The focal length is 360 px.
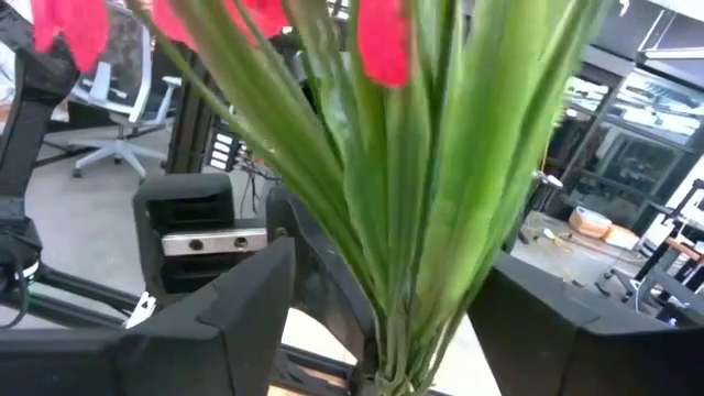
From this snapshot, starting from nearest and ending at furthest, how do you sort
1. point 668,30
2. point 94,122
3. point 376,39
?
point 376,39 < point 94,122 < point 668,30

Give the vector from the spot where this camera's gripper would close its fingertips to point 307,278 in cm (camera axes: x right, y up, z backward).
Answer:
(-2.9, -1.8, -4.3)

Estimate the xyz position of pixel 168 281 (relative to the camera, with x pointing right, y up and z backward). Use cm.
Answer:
(-8.3, -4.0, -16.4)

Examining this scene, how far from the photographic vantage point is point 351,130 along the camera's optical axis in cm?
7.7

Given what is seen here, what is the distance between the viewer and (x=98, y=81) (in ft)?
7.48

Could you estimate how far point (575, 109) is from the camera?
4.67 m

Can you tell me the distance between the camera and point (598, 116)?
4.68 metres

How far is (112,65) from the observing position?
2318 mm

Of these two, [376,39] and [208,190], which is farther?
[208,190]

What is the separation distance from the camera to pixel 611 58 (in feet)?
14.16

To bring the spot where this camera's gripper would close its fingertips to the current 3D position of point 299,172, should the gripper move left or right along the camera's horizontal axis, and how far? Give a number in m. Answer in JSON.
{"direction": "left", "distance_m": 0.022}

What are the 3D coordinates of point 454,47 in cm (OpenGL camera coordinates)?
(2.0, 2.7, -6.7)

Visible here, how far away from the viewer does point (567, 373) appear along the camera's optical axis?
0.201 feet

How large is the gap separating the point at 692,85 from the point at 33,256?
20.777ft

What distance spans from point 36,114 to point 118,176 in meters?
2.38

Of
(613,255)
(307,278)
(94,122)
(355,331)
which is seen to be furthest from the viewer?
(613,255)

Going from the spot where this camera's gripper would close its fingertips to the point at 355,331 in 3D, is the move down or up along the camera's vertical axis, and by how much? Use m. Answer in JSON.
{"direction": "down", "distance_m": 0.028}

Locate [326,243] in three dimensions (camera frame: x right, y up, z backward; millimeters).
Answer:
(-10, -20, -146)

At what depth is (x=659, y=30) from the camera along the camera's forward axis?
395.9 centimetres

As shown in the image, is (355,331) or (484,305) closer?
(484,305)

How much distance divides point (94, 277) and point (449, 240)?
6.746 feet

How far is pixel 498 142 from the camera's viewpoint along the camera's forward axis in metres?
0.07

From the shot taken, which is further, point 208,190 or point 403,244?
point 208,190

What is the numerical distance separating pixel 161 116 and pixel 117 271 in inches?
47.57

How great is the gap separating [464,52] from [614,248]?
630.4 cm

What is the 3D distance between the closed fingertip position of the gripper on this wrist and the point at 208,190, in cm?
9.1

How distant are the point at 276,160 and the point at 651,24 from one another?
560.7 cm
